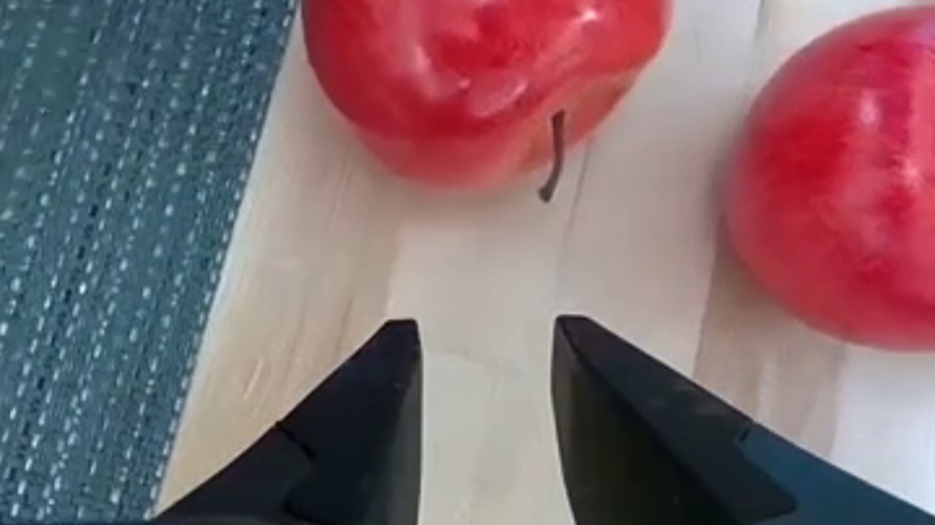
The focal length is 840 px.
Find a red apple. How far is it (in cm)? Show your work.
Position in the image: (923, 180)
Endpoints: (922, 9), (922, 349)
Apparent size = 349 - 9 = 340 px
Actual size: about 7.6 cm
Distance = focal length * actual size / apparent size = 840 * 7.6 / 340 = 18.8 cm
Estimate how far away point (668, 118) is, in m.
0.239
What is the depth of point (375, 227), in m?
0.219
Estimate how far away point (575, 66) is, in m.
0.169
